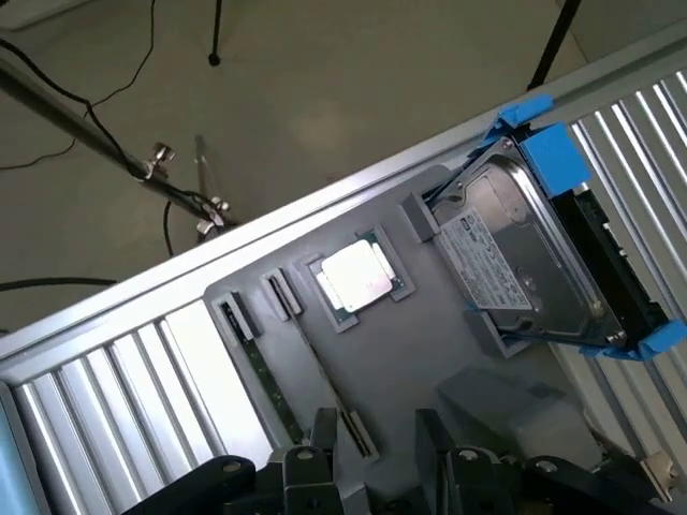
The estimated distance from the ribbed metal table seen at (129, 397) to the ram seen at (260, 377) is 4.2 in.
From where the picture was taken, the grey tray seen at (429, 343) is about 12.2 in away.
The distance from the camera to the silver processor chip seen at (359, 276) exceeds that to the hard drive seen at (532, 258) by 4.1 in.
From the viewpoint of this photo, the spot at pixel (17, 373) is 11.8 in away.
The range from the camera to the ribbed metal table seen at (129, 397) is 11.9 in.
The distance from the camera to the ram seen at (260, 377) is 10.9 in.
